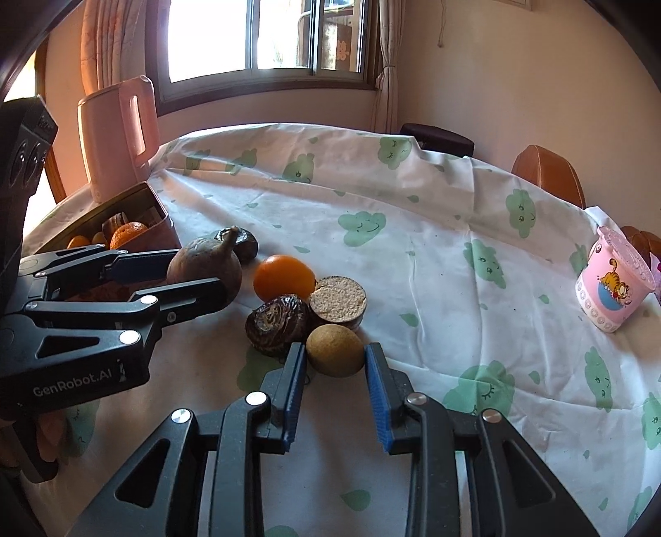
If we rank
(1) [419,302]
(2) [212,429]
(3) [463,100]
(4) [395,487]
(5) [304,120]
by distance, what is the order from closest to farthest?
1. (2) [212,429]
2. (4) [395,487]
3. (1) [419,302]
4. (5) [304,120]
5. (3) [463,100]

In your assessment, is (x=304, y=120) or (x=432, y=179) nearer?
(x=432, y=179)

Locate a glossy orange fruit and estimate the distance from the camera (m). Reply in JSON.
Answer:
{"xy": [284, 278], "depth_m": 0.155}

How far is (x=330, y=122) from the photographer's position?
1.575m

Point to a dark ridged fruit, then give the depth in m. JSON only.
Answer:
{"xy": [276, 326], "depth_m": 0.129}

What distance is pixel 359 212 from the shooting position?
0.254m

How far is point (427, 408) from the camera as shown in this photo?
69 millimetres

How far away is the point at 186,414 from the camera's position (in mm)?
62

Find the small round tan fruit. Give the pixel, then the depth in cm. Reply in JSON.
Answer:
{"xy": [336, 350], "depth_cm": 10.9}

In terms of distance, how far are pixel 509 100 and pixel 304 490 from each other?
2.450 meters

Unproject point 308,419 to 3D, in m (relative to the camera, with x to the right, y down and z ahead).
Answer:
(-0.013, 0.069, 0.116)

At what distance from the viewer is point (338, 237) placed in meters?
0.224

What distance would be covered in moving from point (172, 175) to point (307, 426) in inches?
16.12

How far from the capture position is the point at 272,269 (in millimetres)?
155

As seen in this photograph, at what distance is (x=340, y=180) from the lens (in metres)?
0.286

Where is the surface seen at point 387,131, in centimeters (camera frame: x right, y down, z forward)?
(47.5, -134.0, 189.6)

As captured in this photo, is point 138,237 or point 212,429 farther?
point 138,237

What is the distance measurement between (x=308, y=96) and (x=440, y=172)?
153.5 cm

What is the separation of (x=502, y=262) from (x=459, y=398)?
0.528 feet

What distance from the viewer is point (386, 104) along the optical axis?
171.5 centimetres
